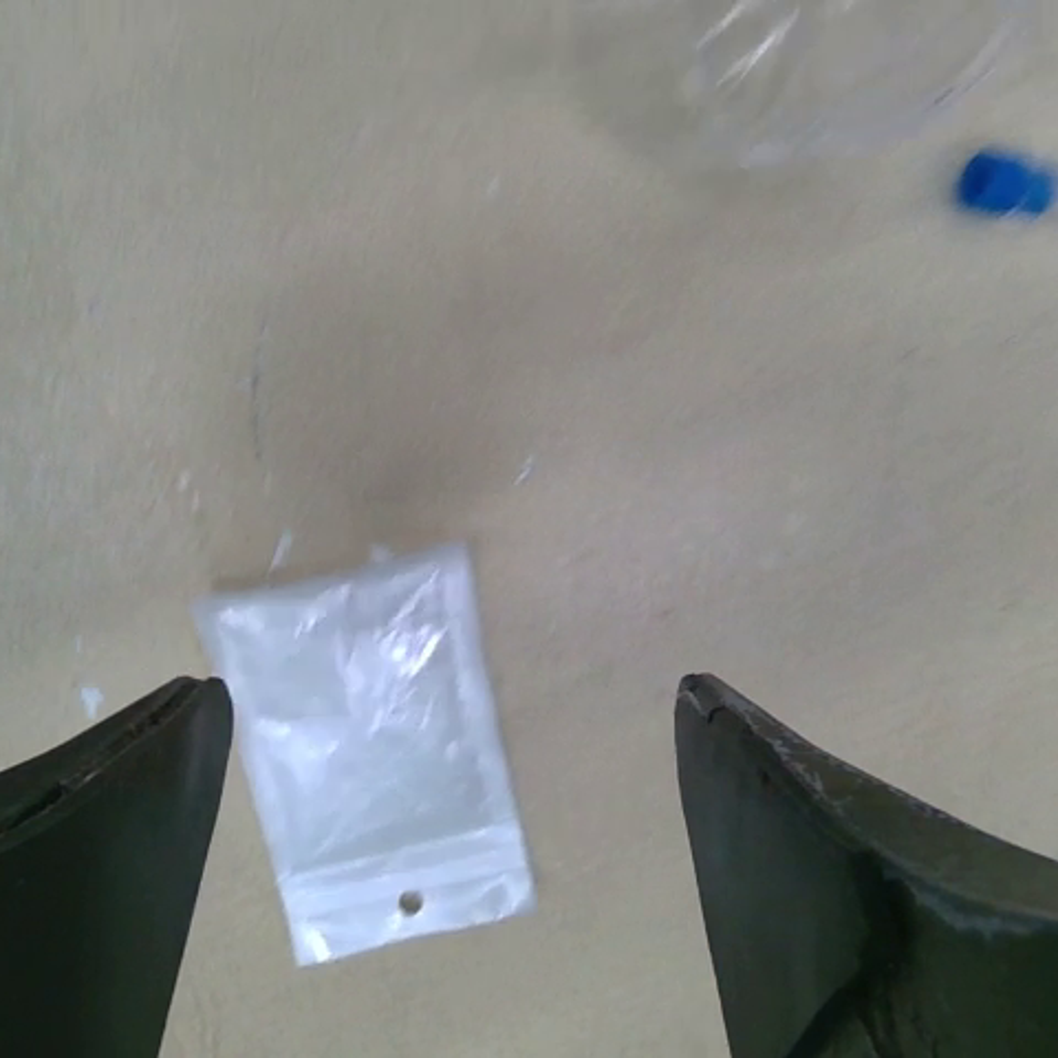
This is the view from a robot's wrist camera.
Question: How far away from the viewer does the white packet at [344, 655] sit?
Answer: 0.211 meters

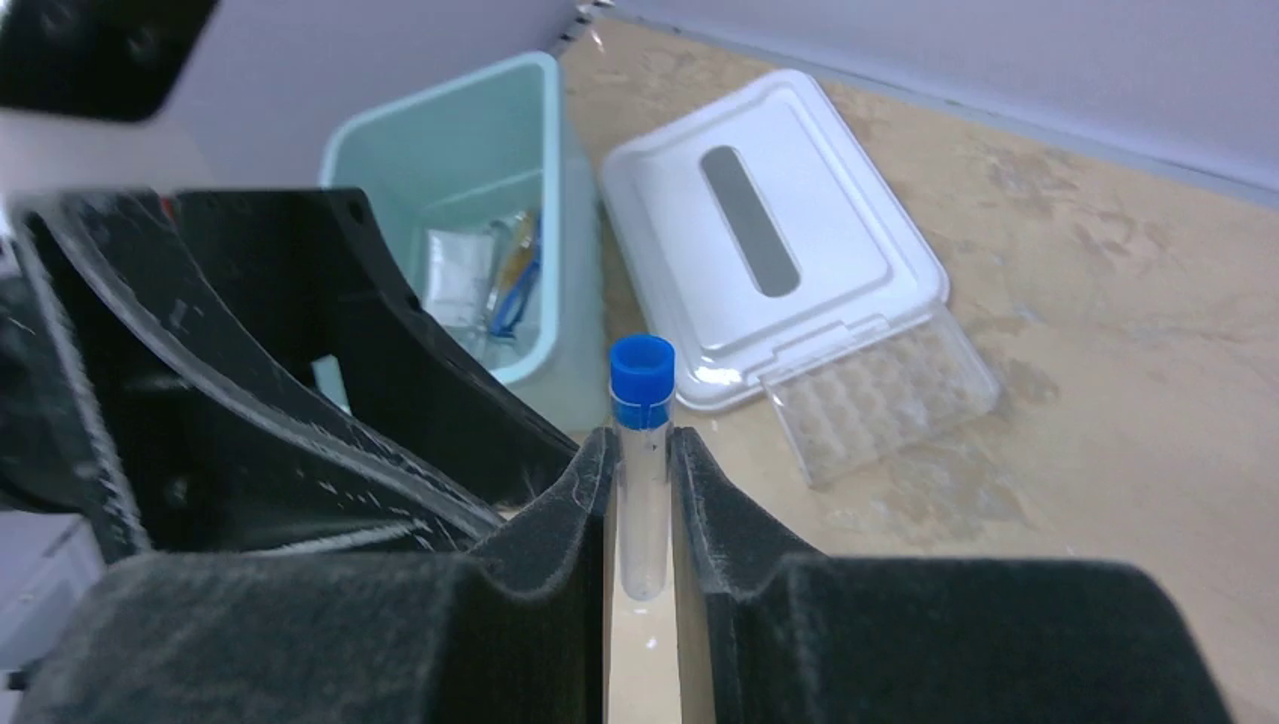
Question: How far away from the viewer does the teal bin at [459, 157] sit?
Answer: 0.583 meters

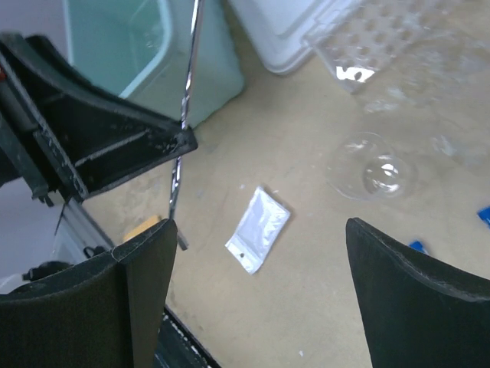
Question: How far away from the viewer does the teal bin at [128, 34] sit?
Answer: 0.577 meters

